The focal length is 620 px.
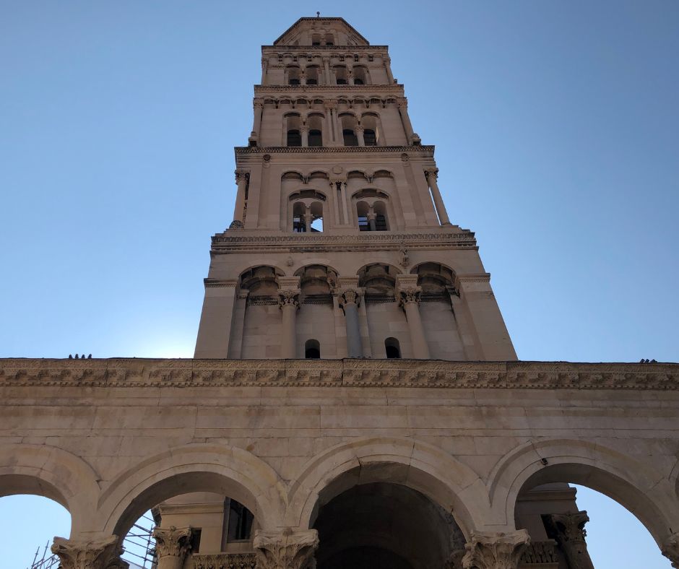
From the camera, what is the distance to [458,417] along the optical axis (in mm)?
13523

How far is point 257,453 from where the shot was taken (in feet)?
41.2

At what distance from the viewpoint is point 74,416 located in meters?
13.1

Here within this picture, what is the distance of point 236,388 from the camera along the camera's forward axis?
13.8 meters

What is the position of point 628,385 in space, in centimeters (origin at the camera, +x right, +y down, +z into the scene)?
(668, 233, 1428)

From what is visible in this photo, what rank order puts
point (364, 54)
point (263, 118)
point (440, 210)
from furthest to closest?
point (364, 54) → point (263, 118) → point (440, 210)

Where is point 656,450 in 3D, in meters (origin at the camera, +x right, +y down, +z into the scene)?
(6.68, 3.49, 13.05)

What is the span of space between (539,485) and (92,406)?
1028cm

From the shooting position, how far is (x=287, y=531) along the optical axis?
1130 cm

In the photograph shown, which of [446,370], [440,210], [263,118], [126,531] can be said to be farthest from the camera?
[263,118]

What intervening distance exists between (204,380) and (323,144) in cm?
1703

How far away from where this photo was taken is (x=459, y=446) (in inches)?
508

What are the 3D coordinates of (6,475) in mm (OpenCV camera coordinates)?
(-6476, 3712, 12023)

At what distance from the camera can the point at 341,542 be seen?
1789 centimetres

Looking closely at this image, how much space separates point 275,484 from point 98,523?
10.7 ft

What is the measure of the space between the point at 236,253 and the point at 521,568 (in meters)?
13.4

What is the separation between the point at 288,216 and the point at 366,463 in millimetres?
13964

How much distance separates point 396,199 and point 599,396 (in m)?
13.3

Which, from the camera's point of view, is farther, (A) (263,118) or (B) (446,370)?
(A) (263,118)

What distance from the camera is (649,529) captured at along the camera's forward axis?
12.6 meters

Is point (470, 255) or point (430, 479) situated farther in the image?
point (470, 255)

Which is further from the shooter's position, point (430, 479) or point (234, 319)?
point (234, 319)

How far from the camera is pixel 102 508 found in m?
11.5
